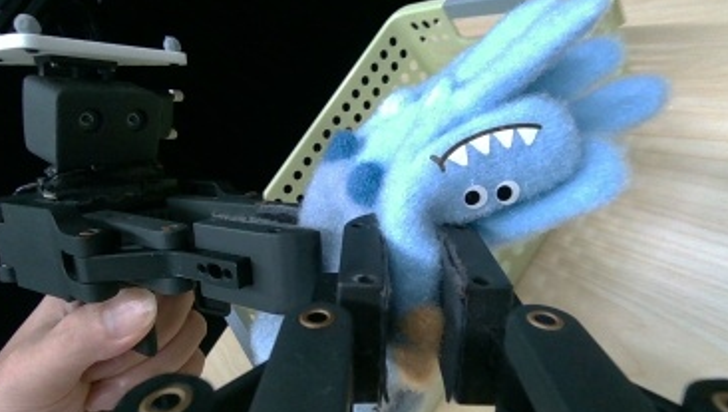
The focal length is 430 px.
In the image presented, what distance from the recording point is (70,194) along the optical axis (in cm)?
15.9

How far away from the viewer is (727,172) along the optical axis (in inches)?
8.91

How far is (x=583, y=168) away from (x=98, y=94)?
173 millimetres

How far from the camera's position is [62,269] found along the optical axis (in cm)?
12.9

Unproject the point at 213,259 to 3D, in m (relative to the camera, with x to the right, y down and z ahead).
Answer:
(-0.043, 0.015, 0.123)

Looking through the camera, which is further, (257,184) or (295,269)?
(257,184)

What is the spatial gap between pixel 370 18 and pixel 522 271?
2.837 feet

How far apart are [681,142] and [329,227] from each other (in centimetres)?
23.4

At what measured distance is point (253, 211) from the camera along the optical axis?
15.8cm

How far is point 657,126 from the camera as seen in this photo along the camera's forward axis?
0.870ft

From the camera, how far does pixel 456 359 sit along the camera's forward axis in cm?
7.4

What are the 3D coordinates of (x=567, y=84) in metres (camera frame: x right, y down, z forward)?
(0.045, -0.027, 0.095)

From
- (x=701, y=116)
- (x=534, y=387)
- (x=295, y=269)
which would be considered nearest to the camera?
(x=534, y=387)

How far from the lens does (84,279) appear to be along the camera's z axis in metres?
0.123

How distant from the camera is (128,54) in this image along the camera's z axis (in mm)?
176

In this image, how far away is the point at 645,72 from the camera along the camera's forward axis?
0.953ft

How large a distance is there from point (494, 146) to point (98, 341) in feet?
0.449

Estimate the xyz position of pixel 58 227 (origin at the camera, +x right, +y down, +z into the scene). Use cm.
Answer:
(-9.1, 0.6, 12.7)

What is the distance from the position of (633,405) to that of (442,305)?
4.2 cm

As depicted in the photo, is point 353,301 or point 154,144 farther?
point 154,144

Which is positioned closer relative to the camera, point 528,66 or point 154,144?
point 528,66

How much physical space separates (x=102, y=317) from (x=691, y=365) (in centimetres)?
24.2

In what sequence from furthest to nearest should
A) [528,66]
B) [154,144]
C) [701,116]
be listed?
1. [701,116]
2. [154,144]
3. [528,66]
